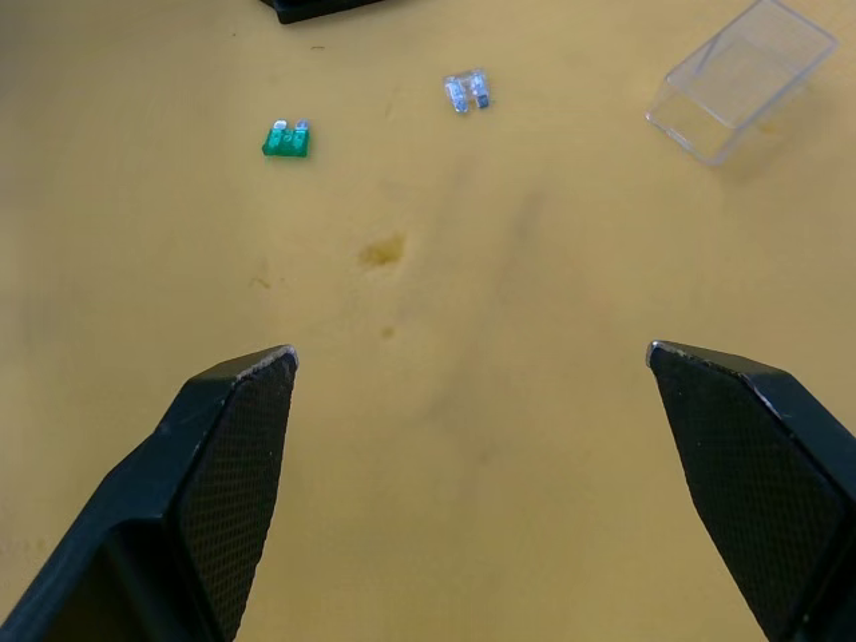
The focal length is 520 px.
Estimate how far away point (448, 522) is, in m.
0.160
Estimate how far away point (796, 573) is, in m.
0.063
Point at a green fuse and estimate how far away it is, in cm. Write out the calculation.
Pixel: (284, 141)
Opposite edges: (266, 139), (309, 139)
Size in pixels = 309 − 266 = 43 px
Actual size ≈ 1.9 cm
Distance from the camera = focal length × actual size / size in pixels = 520 × 1.9 / 43 = 23.0 cm
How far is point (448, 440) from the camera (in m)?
0.176
